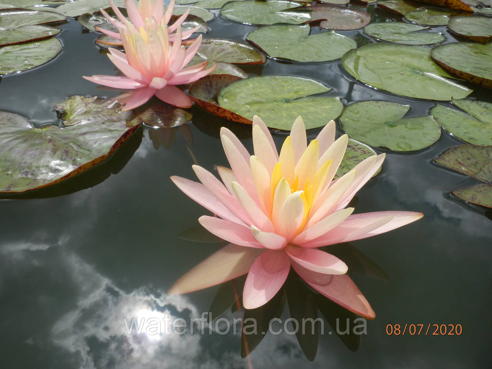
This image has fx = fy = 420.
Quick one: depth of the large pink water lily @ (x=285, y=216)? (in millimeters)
215 millimeters
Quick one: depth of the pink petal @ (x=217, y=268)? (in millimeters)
235 millimeters
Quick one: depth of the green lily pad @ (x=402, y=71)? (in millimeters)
437 millimeters
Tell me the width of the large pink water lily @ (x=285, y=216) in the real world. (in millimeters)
120 millimeters
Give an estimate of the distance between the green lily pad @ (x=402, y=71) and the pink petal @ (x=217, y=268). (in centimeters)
31.7 centimeters
